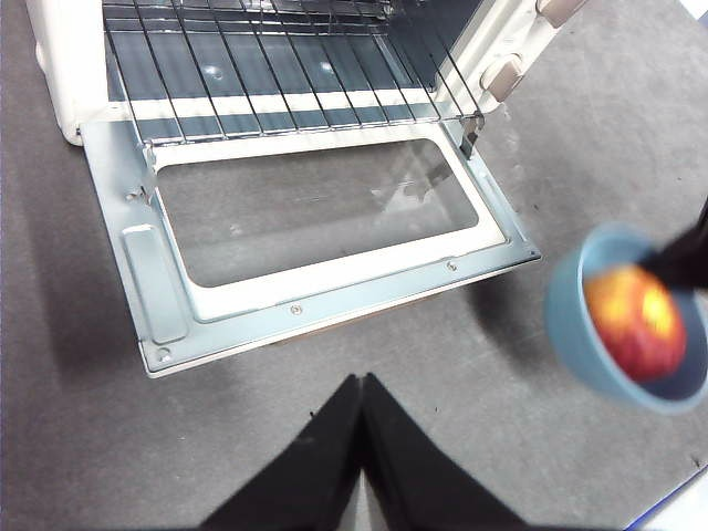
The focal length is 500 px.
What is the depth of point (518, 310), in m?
0.42
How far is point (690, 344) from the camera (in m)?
0.35
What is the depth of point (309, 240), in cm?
37.6
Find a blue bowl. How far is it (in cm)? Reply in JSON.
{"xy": [611, 246], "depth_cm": 36.3}
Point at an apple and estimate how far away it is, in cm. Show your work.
Pixel: (637, 321)
Opposite edges: (616, 268), (660, 376)
Size in pixels = √((660 - 616)² + (376 - 268)²) = 117 px
Real size ≈ 7.7 cm
Distance from the camera = focal length · real size / size in pixels = 500 · 7.7 / 117 = 32.9 cm
